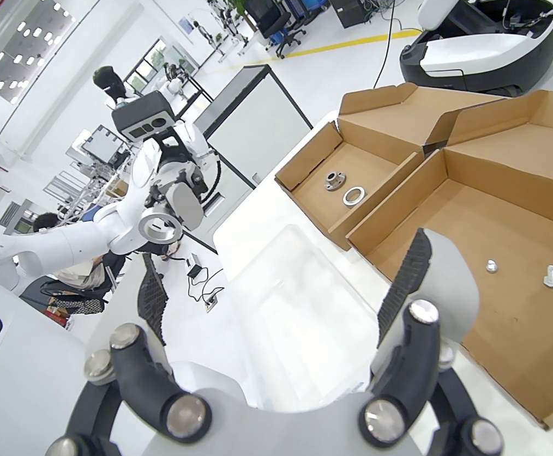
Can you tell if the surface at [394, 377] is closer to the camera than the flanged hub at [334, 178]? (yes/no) yes
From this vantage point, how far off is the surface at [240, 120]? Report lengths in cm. approximately 96.6 centimeters
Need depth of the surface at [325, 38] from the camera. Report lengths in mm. approximately 3653 millimeters
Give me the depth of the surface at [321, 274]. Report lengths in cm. approximately 51.1 centimeters
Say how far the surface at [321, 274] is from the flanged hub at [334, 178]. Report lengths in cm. approximately 24.8 centimeters
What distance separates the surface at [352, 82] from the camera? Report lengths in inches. approximately 98.0 inches
